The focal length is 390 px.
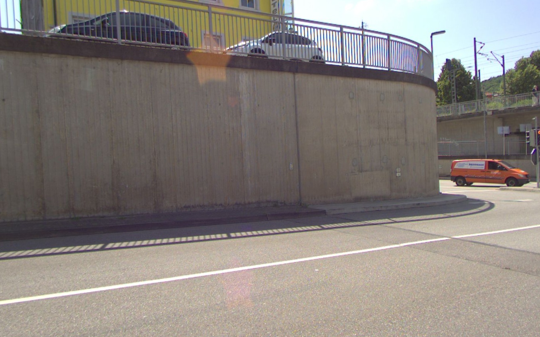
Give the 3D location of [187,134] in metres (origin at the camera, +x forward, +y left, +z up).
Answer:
(9.99, 2.11, 0.85)

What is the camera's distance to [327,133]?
1282 centimetres

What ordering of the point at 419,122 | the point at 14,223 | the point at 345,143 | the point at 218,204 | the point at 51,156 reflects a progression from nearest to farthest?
1. the point at 14,223
2. the point at 51,156
3. the point at 218,204
4. the point at 345,143
5. the point at 419,122

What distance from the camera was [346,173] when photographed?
44.0ft

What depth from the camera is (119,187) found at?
899cm

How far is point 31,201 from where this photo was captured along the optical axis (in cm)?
797

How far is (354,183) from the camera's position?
13.6 m

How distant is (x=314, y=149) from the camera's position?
41.0 feet

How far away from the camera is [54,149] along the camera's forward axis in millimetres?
8201

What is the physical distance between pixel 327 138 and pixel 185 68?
5.17 meters

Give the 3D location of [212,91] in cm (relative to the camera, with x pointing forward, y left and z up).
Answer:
(1040, 155, 199)

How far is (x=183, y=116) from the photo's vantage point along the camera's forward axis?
9911 mm

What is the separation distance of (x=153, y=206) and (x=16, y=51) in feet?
14.3

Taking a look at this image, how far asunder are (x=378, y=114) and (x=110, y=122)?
932cm

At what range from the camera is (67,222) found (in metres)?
7.63

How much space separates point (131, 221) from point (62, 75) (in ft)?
11.2

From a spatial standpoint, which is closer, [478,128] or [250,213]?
[250,213]

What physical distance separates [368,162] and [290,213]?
4726 mm

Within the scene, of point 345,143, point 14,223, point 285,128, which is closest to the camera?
point 14,223

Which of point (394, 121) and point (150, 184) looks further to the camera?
point (394, 121)

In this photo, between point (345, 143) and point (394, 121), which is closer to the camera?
point (345, 143)

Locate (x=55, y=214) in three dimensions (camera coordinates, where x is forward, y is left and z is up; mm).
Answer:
(8233, 4636, -956)

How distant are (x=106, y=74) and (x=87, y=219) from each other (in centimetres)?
321
